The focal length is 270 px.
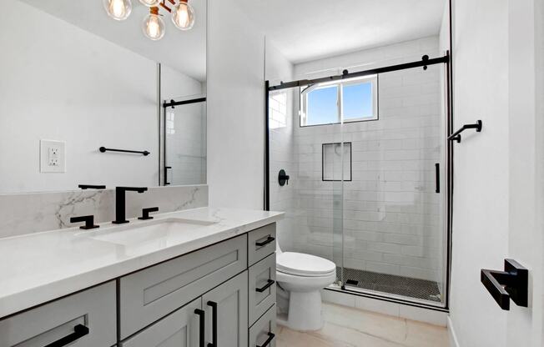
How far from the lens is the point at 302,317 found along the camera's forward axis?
77.5 inches

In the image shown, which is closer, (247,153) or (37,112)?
(37,112)

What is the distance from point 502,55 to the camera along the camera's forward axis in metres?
0.86

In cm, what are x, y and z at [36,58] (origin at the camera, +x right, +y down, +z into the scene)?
(-84, -41, 97)

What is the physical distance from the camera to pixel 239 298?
1082mm

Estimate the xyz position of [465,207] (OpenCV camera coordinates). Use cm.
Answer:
(100, 17, 141)

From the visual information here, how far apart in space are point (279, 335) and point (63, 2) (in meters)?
2.15

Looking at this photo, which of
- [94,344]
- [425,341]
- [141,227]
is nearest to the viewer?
[94,344]

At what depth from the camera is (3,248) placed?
30.7 inches

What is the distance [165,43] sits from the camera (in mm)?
1536

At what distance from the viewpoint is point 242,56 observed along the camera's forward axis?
2283 mm

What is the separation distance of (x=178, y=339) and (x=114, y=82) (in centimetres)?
109

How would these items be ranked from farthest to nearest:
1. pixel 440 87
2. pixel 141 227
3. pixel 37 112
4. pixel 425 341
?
pixel 440 87
pixel 425 341
pixel 141 227
pixel 37 112

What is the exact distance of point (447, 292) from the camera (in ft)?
6.68

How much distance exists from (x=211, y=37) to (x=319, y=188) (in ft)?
5.50

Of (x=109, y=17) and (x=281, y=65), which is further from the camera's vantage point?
(x=281, y=65)

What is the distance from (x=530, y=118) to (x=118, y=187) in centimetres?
131

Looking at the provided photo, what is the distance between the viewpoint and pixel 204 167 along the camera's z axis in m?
1.82

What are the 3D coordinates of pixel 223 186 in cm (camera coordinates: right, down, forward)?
(-36, 10, 201)

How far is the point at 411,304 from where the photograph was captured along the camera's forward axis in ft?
6.94

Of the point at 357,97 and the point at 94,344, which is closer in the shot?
the point at 94,344

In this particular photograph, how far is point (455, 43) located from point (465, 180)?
991mm

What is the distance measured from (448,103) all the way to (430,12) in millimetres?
849
